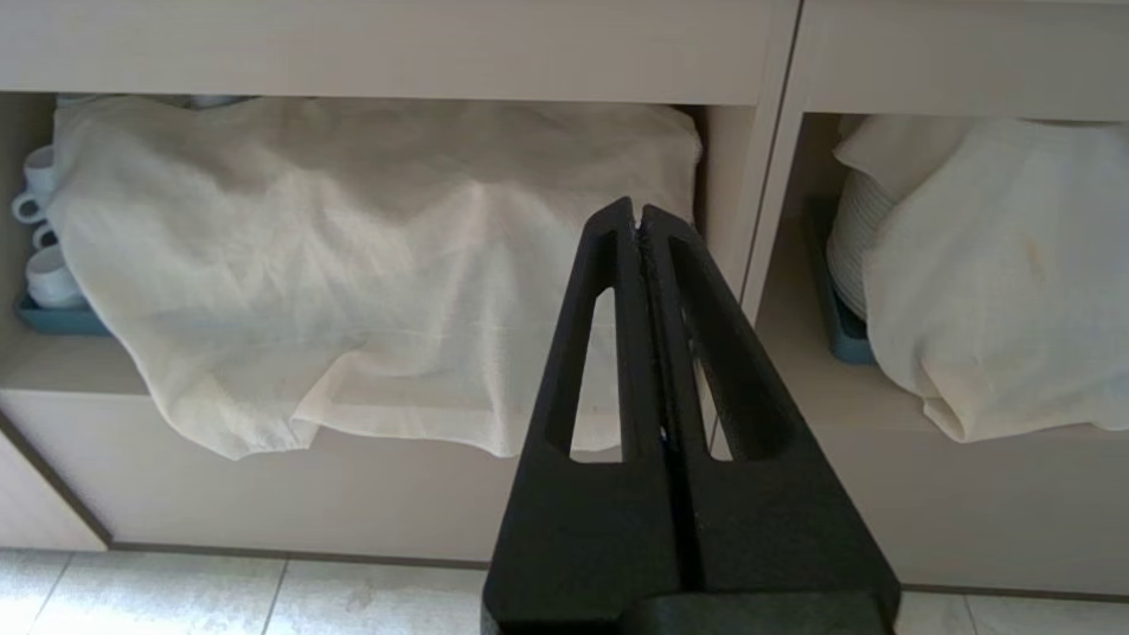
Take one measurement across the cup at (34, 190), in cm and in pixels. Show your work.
True size: about 9.7 cm
Opposite edges: (25, 223), (48, 146)
Size in pixels = sqrt((48 - 25)^2 + (223 - 146)^2) = 80 px
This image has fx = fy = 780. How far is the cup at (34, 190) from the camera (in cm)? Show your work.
Depth = focal length * true size / size in pixels = 780 * 9.7 / 80 = 94.6 cm
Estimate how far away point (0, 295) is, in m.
0.878
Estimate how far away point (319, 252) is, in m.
0.807
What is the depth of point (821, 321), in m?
0.917
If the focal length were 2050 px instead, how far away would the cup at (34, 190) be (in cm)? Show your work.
Depth = focal length * true size / size in pixels = 2050 * 9.7 / 80 = 248.6 cm
